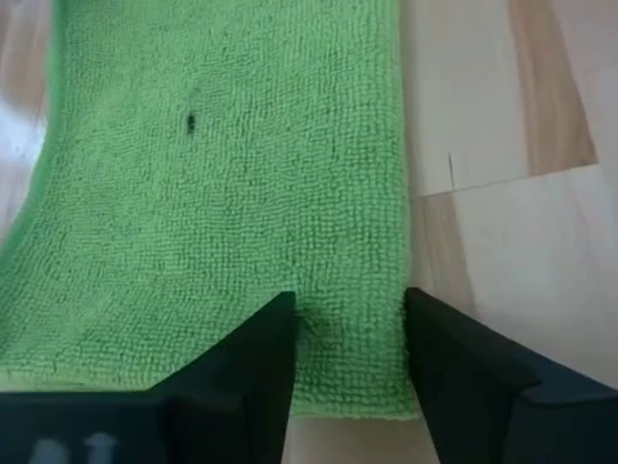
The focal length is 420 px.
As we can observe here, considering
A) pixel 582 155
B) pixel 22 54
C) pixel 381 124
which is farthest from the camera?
pixel 22 54

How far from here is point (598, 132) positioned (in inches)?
3.86

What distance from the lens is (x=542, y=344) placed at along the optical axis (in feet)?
0.302

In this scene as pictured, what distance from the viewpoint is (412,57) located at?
12.4cm

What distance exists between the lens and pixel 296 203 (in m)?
0.125

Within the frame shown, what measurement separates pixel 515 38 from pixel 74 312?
0.166 m

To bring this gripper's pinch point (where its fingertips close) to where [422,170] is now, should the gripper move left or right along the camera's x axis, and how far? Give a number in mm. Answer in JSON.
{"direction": "right", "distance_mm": 21}

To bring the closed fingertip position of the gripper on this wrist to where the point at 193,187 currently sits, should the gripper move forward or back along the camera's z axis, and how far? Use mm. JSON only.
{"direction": "forward", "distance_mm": 35}

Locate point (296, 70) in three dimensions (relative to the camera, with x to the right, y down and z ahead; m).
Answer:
(-0.004, -0.054, 0.139)

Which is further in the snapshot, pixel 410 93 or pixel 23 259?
pixel 23 259

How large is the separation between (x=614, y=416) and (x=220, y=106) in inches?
5.52

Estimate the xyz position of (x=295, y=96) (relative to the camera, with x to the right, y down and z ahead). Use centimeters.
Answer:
(-0.4, -4.4, 13.7)

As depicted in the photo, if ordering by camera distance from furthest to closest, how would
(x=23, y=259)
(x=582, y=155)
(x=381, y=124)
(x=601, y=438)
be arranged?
(x=23, y=259)
(x=381, y=124)
(x=582, y=155)
(x=601, y=438)

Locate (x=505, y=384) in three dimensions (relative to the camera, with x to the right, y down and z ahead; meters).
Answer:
(0.028, 0.022, 0.060)

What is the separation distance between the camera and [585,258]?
9.3 cm

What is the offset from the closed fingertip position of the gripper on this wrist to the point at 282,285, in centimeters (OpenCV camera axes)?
(-1.7, -0.5, 1.0)

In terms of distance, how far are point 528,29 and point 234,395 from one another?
4.60 inches

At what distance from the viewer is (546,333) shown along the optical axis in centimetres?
9.2

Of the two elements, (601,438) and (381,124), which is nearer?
(601,438)

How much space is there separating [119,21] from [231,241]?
0.411 feet

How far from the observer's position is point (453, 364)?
74mm

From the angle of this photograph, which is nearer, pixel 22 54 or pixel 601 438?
pixel 601 438

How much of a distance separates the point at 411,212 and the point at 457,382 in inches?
1.98

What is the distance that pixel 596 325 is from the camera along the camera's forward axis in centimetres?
8.9

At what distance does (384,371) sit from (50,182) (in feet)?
0.517

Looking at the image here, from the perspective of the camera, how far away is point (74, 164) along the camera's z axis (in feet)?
0.571

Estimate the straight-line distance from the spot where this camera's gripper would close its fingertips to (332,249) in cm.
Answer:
1.7
